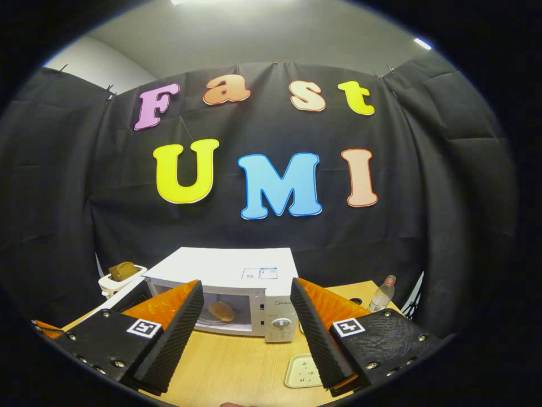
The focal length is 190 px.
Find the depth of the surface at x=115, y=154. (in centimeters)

Maybe 63.2 cm.

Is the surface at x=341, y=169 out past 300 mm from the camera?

Yes.

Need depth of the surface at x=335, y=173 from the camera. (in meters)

0.726 m from the camera.

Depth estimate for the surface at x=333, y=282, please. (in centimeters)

Depth: 74.1 cm.

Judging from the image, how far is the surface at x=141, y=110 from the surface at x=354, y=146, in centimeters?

Just about 107.6 cm.

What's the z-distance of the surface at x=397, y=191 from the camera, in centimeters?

The surface at x=397, y=191 sits about 72.6 cm away.

